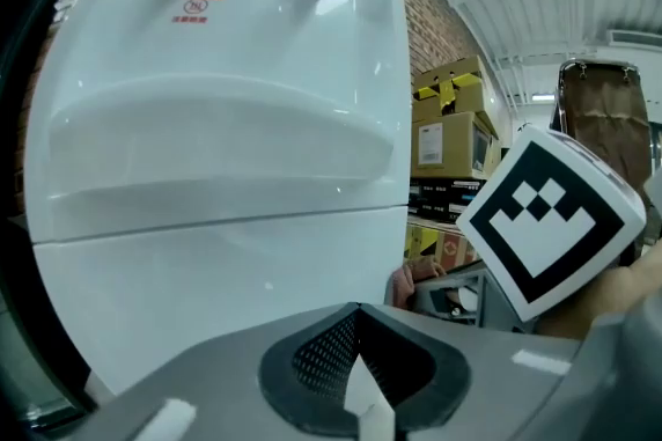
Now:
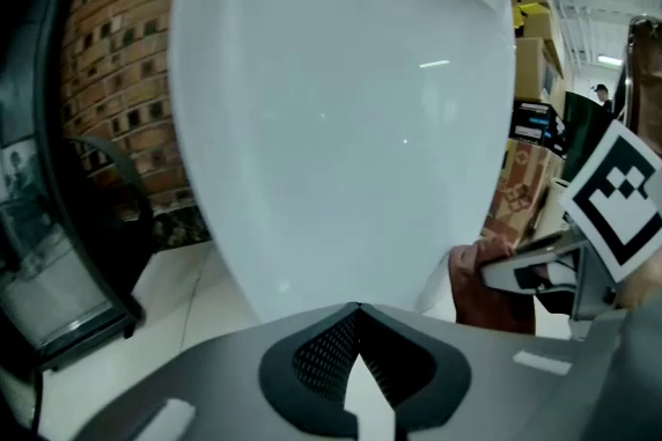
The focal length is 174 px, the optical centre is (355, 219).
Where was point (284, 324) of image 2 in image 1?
on the gripper
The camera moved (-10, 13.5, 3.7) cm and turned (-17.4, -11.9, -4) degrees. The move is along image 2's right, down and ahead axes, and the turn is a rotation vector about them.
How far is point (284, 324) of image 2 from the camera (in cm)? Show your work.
Match in image 1: it moves with the camera, so can't triangulate
Depth by eye ≈ 7.6 cm
